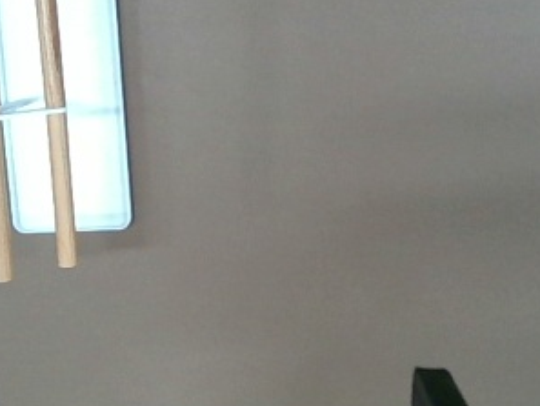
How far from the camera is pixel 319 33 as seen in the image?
59.9cm

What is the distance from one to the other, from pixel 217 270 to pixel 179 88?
0.168 metres

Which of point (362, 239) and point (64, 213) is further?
point (362, 239)

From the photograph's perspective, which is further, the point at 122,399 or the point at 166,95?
the point at 122,399

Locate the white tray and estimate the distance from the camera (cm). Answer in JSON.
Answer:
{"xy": [88, 90], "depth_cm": 59.9}

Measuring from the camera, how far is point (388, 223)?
638 millimetres

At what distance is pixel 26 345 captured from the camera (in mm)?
660

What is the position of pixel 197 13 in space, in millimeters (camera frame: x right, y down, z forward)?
(-63, -163, 593)

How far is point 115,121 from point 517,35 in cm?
35.4

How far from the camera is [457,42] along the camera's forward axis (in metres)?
0.602

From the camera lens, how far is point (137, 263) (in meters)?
0.643

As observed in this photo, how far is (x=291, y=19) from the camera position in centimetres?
59.5

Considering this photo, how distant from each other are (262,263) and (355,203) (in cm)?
9.9

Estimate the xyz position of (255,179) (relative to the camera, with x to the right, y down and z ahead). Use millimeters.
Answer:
(-13, -22, 627)

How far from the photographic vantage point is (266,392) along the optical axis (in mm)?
673

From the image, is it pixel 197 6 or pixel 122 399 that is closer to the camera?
pixel 197 6

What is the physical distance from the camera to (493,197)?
0.633 m

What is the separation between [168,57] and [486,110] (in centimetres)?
28.1
